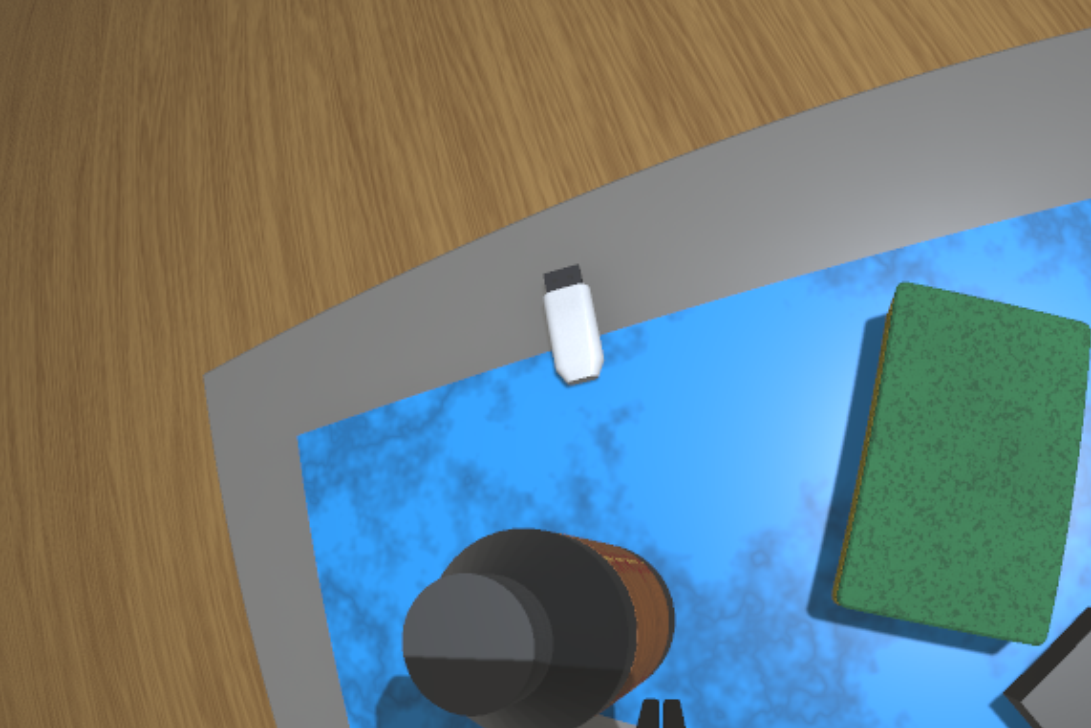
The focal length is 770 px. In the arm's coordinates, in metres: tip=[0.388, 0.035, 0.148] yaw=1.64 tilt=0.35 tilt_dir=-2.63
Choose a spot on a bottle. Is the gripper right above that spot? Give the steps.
Bottle: pixel (537, 631)
Where the gripper would land: (717, 654)
Error right in the picture ~ -0.027 m
Error up in the picture ~ 0.015 m
Picture right, in the arm's axes = (cos(yaw), sin(yaw)) = (cos(1.64), sin(1.64)) = (-0.069, 0.998)
Picture up, in the arm's axes = (-sin(yaw), cos(yaw)) = (-0.998, -0.069)
Move = error right * picture right + error up * picture up = -0.027 * (-0.069, 0.998) + 0.015 * (-0.998, -0.069) = (-0.013, -0.028) m
Target = tip + move = (0.388, 0.035) + (-0.013, -0.028) = (0.375, 0.007) m
Distance to move = sqrt((-0.013)**2 + (-0.028)**2) = 0.031 m
Lined up (within 0.02 m)? 0.031 >= 0.02, so no
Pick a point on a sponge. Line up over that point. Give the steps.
Sponge: pixel (967, 467)
Where the gripper would land: (717, 654)
Error right in the picture ~ 0.081 m
Error up in the picture ~ 0.060 m
Picture right, in the arm's axes = (cos(yaw), sin(yaw)) = (cos(1.64), sin(1.64)) = (-0.069, 0.998)
Picture up, in the arm's axes = (-sin(yaw), cos(yaw)) = (-0.998, -0.069)
Move = error right * picture right + error up * picture up = 0.081 * (-0.069, 0.998) + 0.060 * (-0.998, -0.069) = (-0.065, 0.077) m
Target = tip + move = (0.388, 0.035) + (-0.065, 0.077) = (0.323, 0.112) m
Distance to move = sqrt((-0.065)**2 + 0.077**2) = 0.101 m
Already lined up (within 0.02 m)? 0.101 >= 0.02, so no
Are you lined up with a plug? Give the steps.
Plug: pixel (572, 325)
Where the gripper would land: (717, 654)
Error right in the picture ~ -0.052 m
Error up in the picture ~ 0.117 m
Picture right, in the arm's axes = (cos(yaw), sin(yaw)) = (cos(1.64), sin(1.64)) = (-0.069, 0.998)
Picture up, in the arm's axes = (-sin(yaw), cos(yaw)) = (-0.998, -0.069)
Move = error right * picture right + error up * picture up = -0.052 * (-0.069, 0.998) + 0.117 * (-0.998, -0.069) = (-0.113, -0.060) m
Target = tip + move = (0.388, 0.035) + (-0.113, -0.060) = (0.275, -0.025) m
Distance to move = sqrt((-0.113)**2 + (-0.060)**2) = 0.128 m
Lined up (within 0.02 m)? 0.128 >= 0.02, so no
